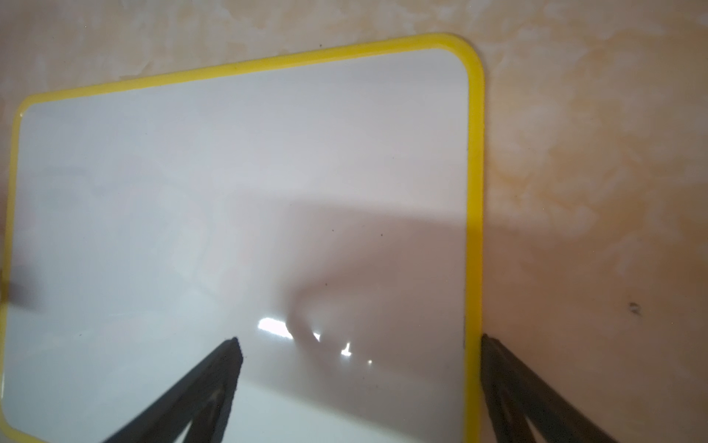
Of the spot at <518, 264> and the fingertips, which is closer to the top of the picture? The spot at <518, 264>.
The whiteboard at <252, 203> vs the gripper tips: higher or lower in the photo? Higher.
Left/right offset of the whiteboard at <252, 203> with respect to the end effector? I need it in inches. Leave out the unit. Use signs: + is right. -2.1
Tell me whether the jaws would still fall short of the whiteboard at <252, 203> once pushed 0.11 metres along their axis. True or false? False.
